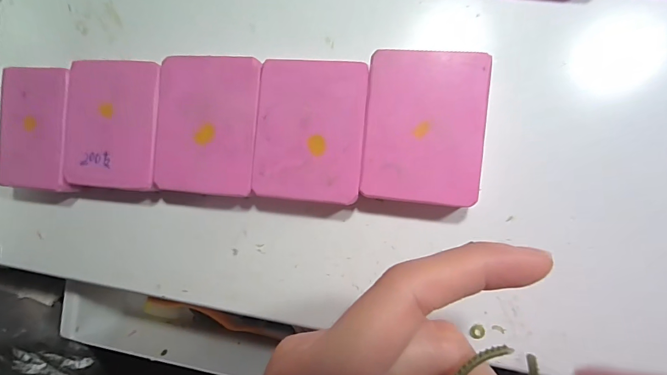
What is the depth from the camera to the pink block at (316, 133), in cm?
18.0
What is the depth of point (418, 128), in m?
0.162
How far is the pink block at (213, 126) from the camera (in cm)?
18.9
